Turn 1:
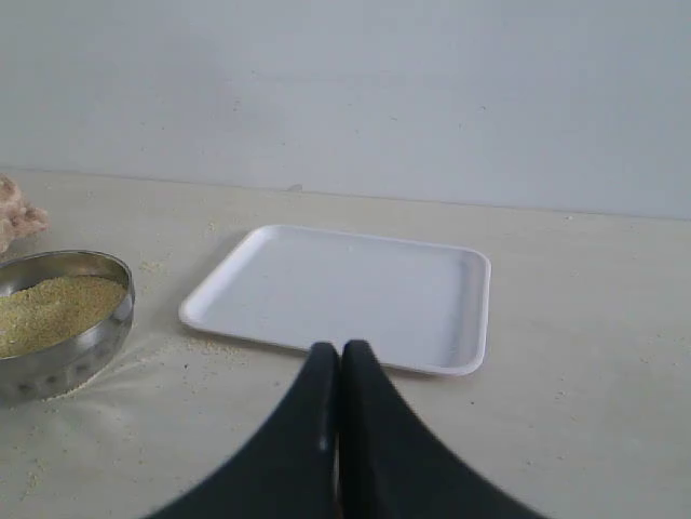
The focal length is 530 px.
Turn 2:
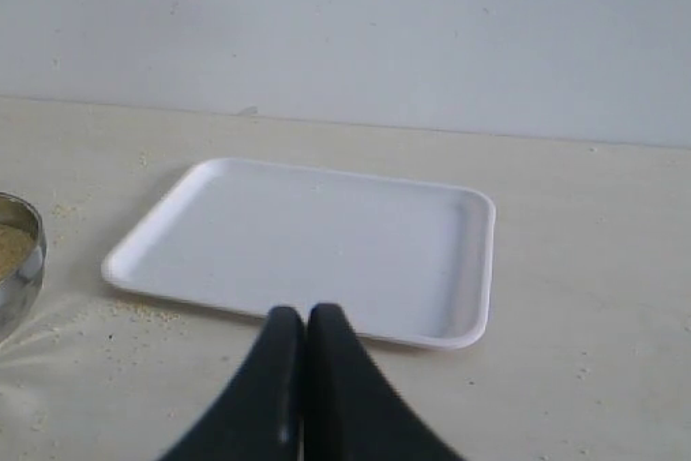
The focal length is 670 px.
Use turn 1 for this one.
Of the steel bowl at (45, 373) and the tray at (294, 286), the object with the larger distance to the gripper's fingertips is the tray.
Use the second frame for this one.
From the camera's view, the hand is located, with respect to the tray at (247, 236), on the right.
